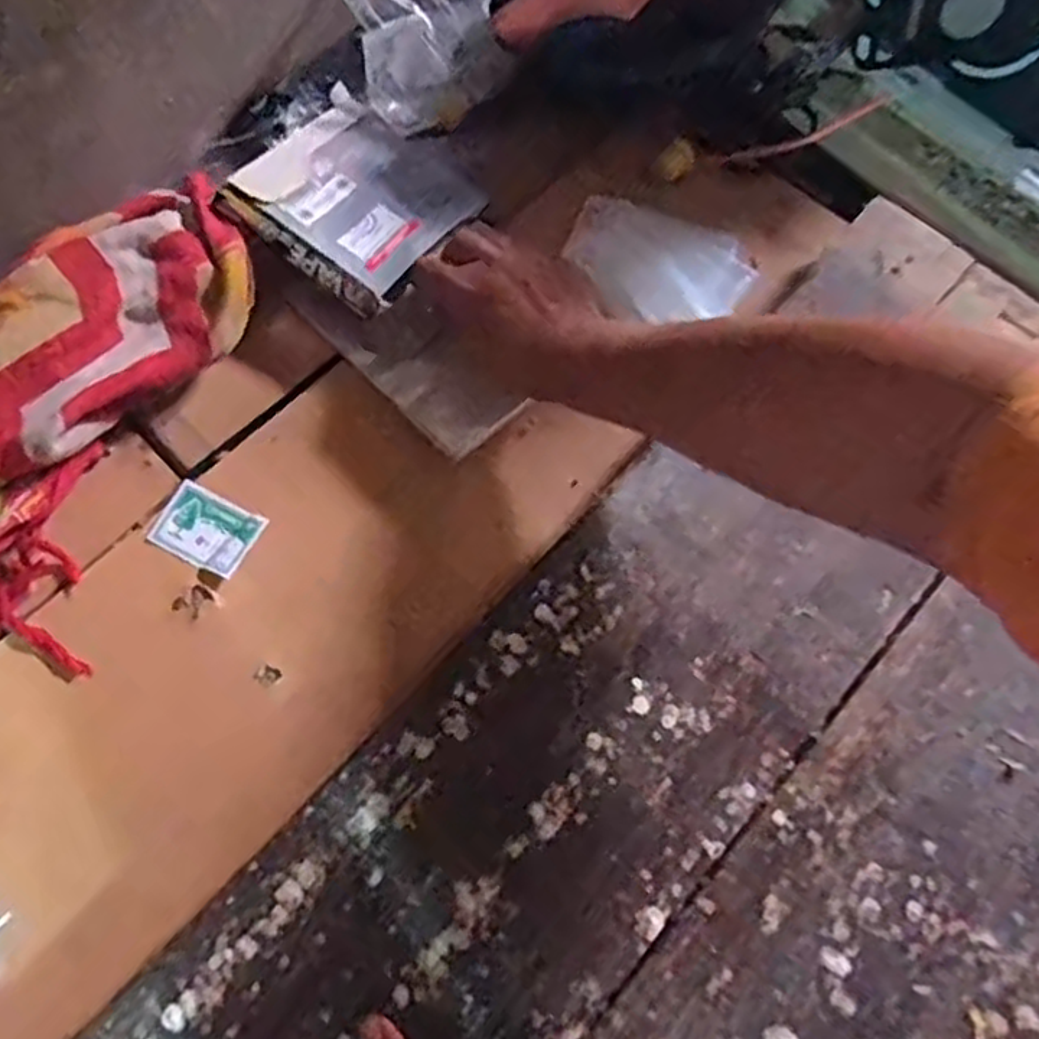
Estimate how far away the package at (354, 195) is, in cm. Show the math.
Edge pixels: (244, 164), (389, 305)
Physical span ~ 14.2 cm
Span in pixels = sqrt((389 - 244)**2 + (305 - 164)**2) = 202 px
Focal length ~ 920 px
Depth = focal length * physical span / span in pixels = 920 * 14.2 / 202 = 64.7 cm
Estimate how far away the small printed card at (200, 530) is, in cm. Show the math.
Edge pixels: (164, 506), (249, 552)
Physical span ~ 6.1 cm
Span in pixels = sqrt((249 - 164)**2 + (552 - 506)**2) = 97 px
Depth = focal length * physical span / span in pixels = 920 * 6.1 / 97 = 57.9 cm
